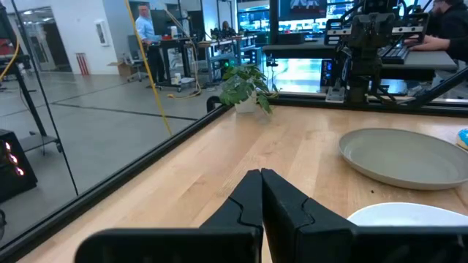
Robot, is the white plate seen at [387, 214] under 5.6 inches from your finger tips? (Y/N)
N
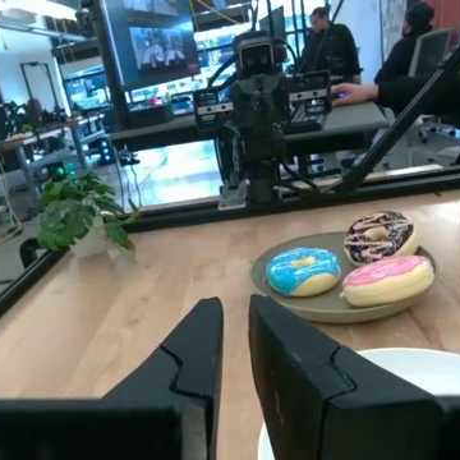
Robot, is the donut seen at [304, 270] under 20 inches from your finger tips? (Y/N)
Y
